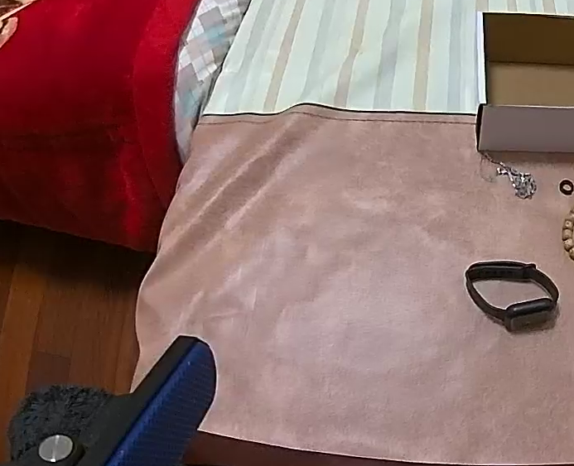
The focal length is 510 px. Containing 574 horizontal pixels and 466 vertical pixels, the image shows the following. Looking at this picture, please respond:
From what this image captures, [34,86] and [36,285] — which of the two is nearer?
[34,86]

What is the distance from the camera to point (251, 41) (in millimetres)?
587

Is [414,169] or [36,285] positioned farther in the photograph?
[36,285]

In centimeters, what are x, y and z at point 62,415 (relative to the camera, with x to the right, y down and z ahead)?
(-19.2, 14.7, 37.0)

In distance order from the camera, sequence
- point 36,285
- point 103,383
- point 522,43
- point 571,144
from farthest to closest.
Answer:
point 36,285, point 103,383, point 522,43, point 571,144

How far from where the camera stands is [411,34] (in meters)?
0.53

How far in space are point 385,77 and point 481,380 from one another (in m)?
0.32

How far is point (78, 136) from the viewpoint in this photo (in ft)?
2.05

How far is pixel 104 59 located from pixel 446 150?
41.2 centimetres

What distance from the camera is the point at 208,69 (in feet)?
1.87

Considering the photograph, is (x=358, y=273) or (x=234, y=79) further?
(x=234, y=79)

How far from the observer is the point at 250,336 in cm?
43.1

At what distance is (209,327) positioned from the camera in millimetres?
443

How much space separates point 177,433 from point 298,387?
0.31 m

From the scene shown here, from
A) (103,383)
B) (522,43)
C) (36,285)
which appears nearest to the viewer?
(522,43)

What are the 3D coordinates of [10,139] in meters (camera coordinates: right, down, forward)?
(-0.419, -0.122, 0.664)

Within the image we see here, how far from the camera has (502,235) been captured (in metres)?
0.41

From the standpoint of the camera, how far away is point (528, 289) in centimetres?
38.3

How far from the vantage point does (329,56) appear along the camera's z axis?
546 millimetres

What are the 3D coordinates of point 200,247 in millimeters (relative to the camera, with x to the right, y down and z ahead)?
(-82, 15, 479)

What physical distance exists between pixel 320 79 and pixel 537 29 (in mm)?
236

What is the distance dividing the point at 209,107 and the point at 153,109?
6.8 cm

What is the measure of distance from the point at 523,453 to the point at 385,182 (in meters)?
0.27
